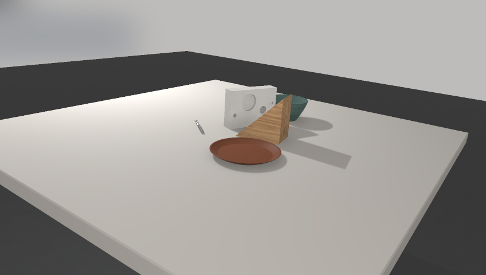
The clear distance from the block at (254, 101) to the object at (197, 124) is 58 millimetres.
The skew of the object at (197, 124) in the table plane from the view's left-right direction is 74°.
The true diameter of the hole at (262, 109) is 19 millimetres.
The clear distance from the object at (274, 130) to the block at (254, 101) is 8 millimetres.
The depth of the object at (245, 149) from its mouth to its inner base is 9 millimetres.
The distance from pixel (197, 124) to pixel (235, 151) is 184 millimetres.
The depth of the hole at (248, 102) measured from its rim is 6 millimetres.
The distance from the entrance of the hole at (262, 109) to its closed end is 13 millimetres.
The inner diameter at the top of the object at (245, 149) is 138 millimetres.
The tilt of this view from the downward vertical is 71°.
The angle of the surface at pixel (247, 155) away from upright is 90°.
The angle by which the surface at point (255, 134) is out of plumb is 0°.
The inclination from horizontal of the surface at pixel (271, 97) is 90°.
